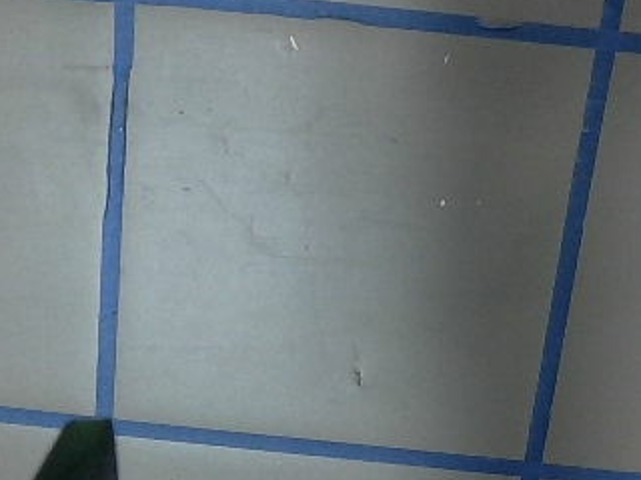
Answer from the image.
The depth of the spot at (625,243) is 484 mm.
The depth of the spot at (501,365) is 505 mm.
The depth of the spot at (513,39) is 456 mm.
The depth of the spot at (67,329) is 507 mm.
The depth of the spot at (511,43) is 457 mm.
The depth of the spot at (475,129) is 469 mm.
